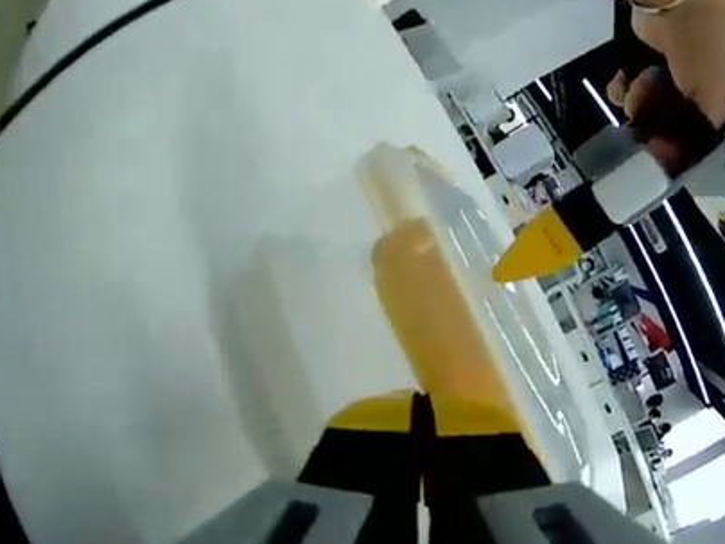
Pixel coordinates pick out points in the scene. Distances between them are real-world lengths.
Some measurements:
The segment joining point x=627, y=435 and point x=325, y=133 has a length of 3017mm.
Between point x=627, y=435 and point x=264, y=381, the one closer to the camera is point x=264, y=381.
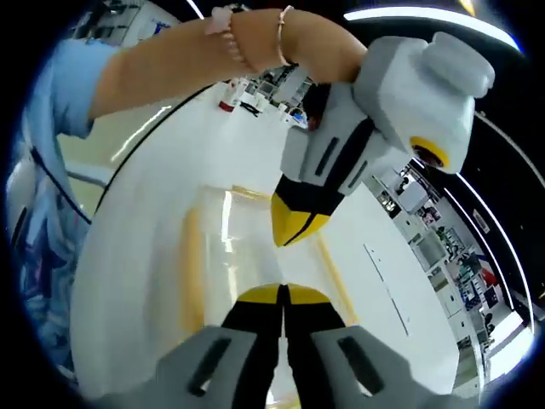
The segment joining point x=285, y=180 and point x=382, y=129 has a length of 77mm.
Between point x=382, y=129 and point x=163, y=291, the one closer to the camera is point x=382, y=129.
